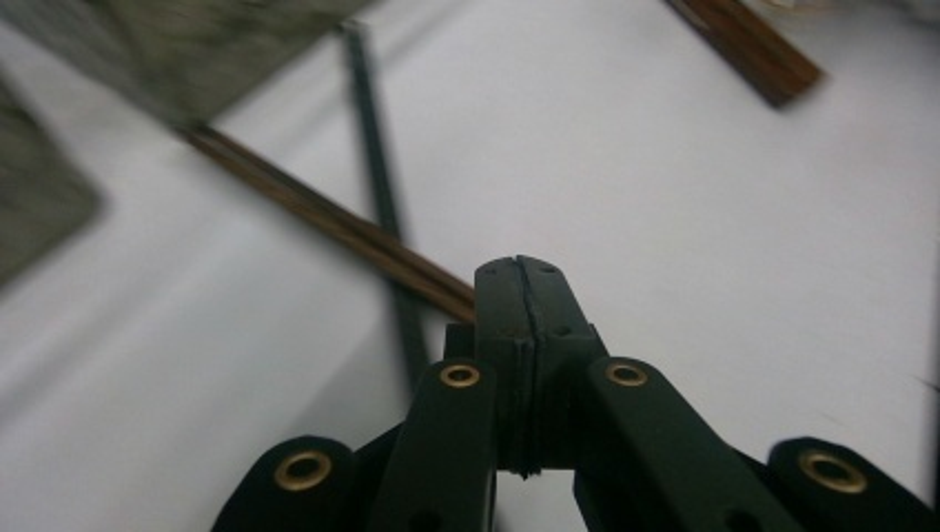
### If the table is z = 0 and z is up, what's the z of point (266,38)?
0.8 in

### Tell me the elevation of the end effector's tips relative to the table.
1.7 in

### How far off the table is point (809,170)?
0.0 in

